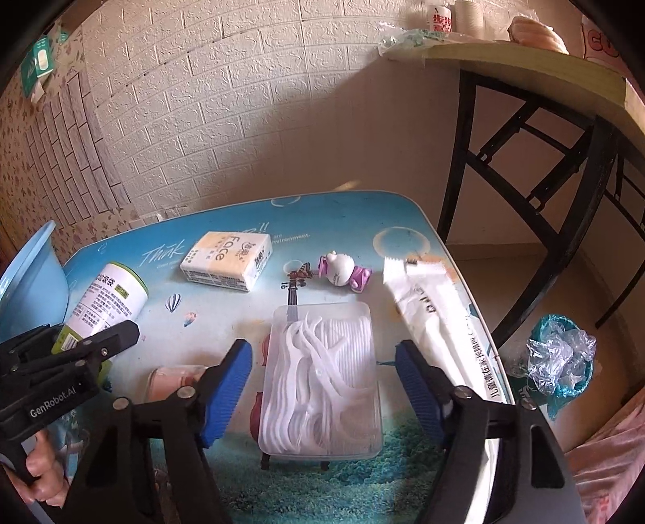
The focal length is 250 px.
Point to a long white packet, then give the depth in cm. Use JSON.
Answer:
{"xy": [440, 327], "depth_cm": 11.9}

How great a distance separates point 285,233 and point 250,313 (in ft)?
0.295

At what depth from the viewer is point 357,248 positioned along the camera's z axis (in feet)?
0.652

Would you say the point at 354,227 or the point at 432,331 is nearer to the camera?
the point at 432,331

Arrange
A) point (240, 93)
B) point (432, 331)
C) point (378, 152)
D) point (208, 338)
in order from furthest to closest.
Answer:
1. point (378, 152)
2. point (240, 93)
3. point (208, 338)
4. point (432, 331)

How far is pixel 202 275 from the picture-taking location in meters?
0.174

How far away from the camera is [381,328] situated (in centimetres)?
14.5

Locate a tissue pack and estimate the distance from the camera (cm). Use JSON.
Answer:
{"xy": [228, 260], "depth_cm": 17.0}

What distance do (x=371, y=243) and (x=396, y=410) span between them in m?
0.134

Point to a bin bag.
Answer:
(560,363)

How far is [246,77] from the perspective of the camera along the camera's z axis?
0.445m

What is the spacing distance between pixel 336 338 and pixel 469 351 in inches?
2.84

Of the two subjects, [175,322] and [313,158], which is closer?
[175,322]

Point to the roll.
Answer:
(105,306)

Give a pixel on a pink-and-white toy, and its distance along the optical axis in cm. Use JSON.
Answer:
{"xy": [343, 272], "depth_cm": 15.8}

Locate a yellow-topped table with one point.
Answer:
(524, 69)

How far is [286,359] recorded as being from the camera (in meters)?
0.116

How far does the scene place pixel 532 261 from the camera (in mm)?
872

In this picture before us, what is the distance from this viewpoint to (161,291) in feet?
0.606

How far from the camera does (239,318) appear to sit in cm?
15.9

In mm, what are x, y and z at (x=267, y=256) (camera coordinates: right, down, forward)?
(-45, -16, 192)

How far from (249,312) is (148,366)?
0.287 ft

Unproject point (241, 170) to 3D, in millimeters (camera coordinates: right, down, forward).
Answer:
(-238, -310, 647)
